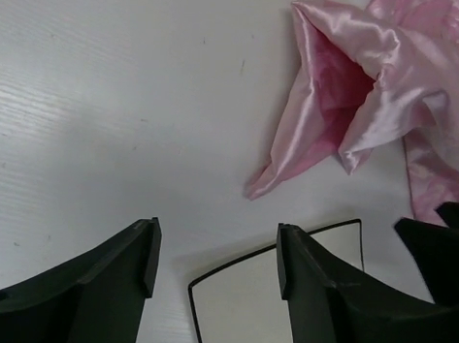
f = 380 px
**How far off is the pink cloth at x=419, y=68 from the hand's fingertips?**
24.5 centimetres

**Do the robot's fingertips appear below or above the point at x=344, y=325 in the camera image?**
above

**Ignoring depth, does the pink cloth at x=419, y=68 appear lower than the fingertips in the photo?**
no

